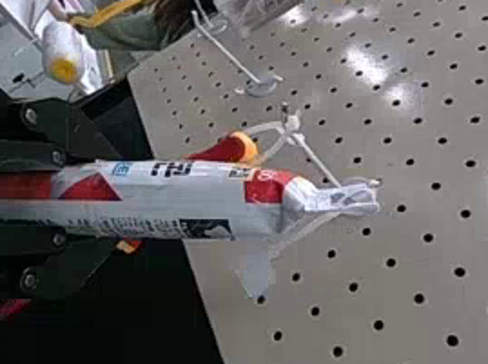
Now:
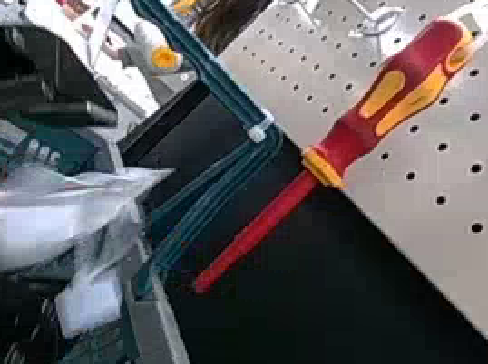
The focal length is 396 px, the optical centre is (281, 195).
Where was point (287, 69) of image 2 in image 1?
[180, 106]
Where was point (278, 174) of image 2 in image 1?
hidden
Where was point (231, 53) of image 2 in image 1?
[143, 72]
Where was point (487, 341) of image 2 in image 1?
out of view
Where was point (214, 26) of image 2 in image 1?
[171, 13]
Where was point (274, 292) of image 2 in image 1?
[102, 318]
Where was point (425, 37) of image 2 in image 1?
[217, 147]
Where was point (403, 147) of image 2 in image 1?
hidden
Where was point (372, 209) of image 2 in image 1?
[197, 261]
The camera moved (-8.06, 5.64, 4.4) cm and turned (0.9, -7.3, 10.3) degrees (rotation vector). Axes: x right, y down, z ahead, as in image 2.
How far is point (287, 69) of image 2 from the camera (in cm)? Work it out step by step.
In image 1: (180, 106)
Lens distortion: small
With the camera's turn undone = (180, 106) rotated by (-0.9, 7.3, -10.3) degrees = (219, 129)
Shift in x = 219 - 287 = -68 px
Pixels from centre = 219 - 281 = -62 px
Depth = (focal length * move right - pixels from centre * move ahead) / shift = (396 * (-8.06) - (-62) * 4.4) / (-68) = (-3191.76 - (-272.8)) / (-68) = -2918.96 / (-68) = 42.9 cm
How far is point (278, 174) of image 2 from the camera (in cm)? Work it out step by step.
In image 1: hidden, so can't triangulate
Depth ≈ 36.1 cm
